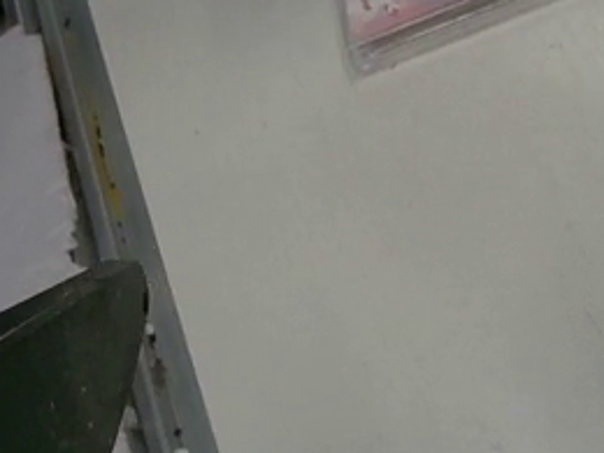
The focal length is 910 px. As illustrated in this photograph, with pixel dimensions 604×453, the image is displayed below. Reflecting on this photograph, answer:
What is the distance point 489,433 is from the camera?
0.32m

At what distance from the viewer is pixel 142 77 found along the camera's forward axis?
1.564 feet

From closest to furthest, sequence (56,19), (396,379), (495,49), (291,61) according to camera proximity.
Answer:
(396,379)
(495,49)
(291,61)
(56,19)

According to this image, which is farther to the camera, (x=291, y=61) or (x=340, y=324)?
(x=291, y=61)

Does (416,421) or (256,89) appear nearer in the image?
(416,421)

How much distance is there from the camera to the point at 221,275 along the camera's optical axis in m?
0.41

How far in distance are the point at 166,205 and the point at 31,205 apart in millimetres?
85

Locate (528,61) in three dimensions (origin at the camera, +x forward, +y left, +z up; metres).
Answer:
(0.365, -0.093, 0.068)

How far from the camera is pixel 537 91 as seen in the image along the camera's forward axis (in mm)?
357

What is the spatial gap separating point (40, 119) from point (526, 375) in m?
0.30

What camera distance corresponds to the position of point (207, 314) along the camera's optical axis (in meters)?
0.40

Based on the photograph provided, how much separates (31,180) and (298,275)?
177 mm

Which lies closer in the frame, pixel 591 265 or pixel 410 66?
pixel 591 265

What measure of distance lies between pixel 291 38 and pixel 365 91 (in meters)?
0.06

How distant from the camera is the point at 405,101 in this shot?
15.34 inches

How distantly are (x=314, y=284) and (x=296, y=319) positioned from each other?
0.02 m

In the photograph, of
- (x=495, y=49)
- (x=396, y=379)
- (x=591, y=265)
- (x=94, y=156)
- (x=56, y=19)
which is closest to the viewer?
(x=591, y=265)

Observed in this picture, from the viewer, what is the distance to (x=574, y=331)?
12.50 inches

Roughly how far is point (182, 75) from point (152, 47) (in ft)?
0.10

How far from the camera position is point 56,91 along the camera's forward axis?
51.4cm

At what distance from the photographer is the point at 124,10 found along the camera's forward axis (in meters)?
0.50

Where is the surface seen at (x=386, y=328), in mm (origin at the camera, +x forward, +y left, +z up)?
(356, -34, -40)

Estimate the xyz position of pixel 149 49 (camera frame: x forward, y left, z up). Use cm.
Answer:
(48.2, 7.7, 9.1)
